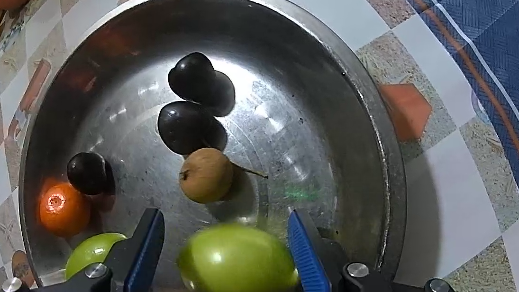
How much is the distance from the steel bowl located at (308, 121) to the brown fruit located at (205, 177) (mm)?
56 mm

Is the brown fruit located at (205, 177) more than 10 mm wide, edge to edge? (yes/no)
yes

